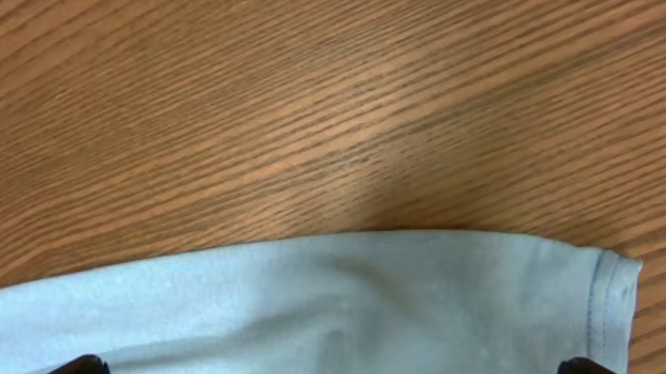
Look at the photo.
Work out how far the point at (216, 235) is from the camera's viewpoint. Give it in cm.
About 23 cm
Work out how far the point at (19, 370) is from the camera's viewpoint. Give it in cm.
About 24 cm
Work out how far the point at (653, 21) is from the camera's viewpoint. Give it in cm.
About 21 cm
Work out how far the point at (435, 21) is from the camera's viewpoint. Give it in cm.
About 22 cm
Work out how far the point at (311, 225) is from the camera's viewpoint. Give it in cm.
About 23 cm
Work out how far the point at (113, 301) is from the camera's viewpoint. Give it in cm.
About 24 cm
How far is the point at (3, 180) located from the point at (435, 21) in cm?
About 23 cm
Using depth, how far is the point at (216, 235) from the point at (19, 370) in cm?
About 13 cm
